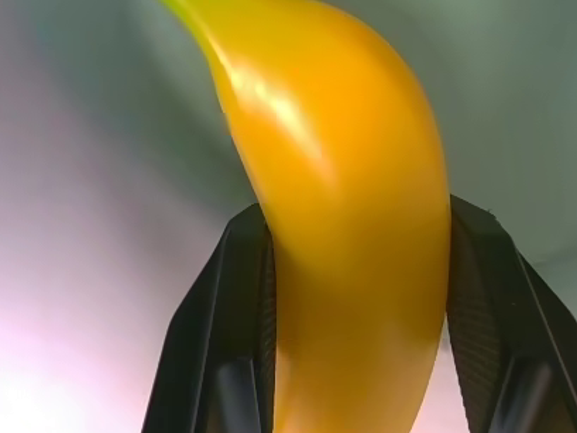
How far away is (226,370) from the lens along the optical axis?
0.081m

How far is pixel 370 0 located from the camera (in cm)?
13.1

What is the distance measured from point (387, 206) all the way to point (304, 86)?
1.04 inches

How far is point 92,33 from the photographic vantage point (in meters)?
0.136

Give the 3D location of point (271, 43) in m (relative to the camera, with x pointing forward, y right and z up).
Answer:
(0.097, -0.003, 0.031)

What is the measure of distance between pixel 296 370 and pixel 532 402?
48mm

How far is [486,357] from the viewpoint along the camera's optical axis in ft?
0.299

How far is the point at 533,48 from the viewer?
13.3 cm

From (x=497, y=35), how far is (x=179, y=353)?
0.345 ft

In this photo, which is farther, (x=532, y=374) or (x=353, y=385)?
(x=353, y=385)

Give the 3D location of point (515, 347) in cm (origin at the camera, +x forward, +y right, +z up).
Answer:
(8.2, 3.4, -1.9)

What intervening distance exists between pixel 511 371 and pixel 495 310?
0.010m

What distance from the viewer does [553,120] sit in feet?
0.451

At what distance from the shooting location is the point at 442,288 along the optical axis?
11.3 cm

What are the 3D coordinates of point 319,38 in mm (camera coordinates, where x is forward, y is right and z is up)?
(96, 6, 31)

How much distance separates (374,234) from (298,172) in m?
0.018

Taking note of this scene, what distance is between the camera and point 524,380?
0.081 m

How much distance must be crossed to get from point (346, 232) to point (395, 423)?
4.7 cm

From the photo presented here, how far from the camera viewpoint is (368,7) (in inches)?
5.20

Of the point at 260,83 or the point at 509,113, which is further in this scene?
the point at 509,113
